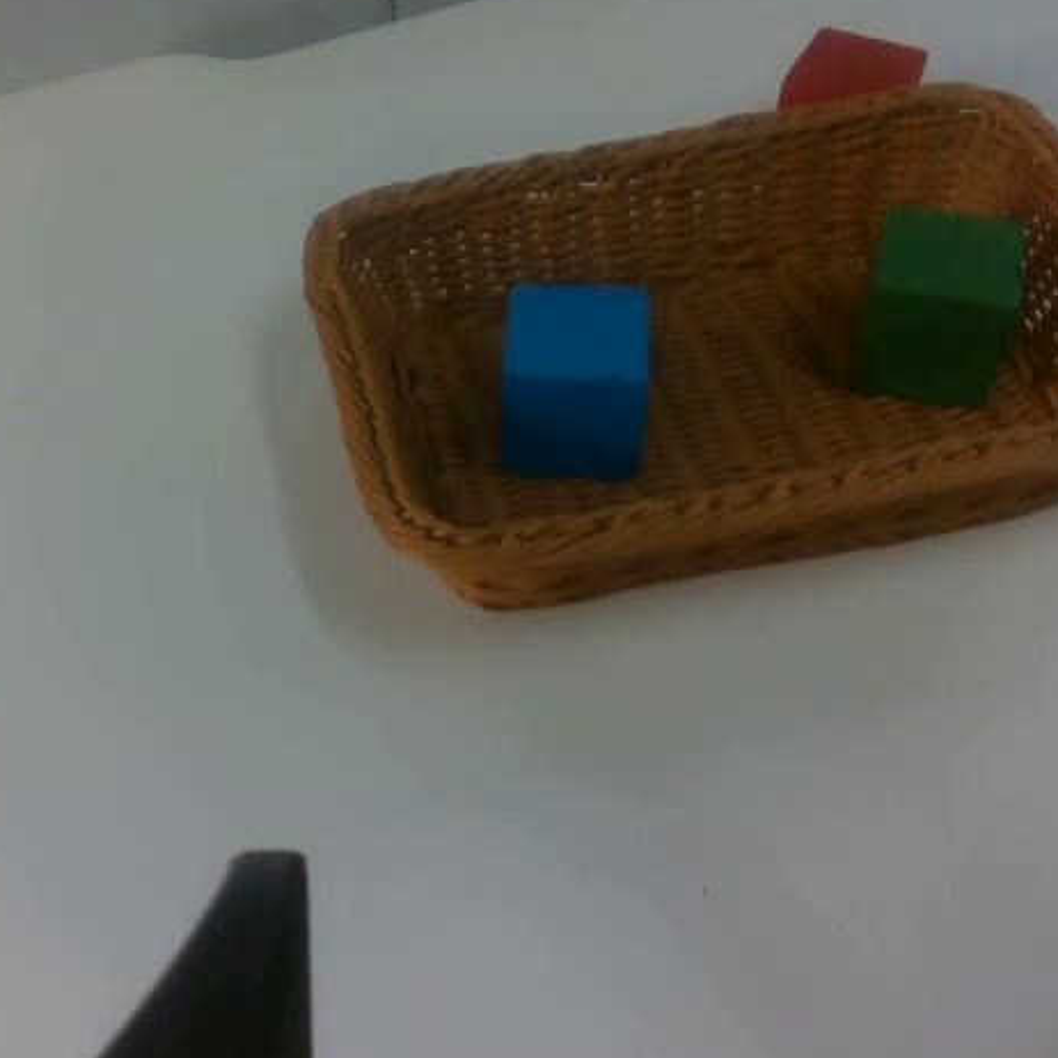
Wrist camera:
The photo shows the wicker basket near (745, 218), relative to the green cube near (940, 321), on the left.
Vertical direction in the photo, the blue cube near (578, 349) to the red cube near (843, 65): up.
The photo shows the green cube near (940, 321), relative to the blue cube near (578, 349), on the right.
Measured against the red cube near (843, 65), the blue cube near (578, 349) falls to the left in the image.
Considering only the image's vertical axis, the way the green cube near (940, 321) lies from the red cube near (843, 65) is down.
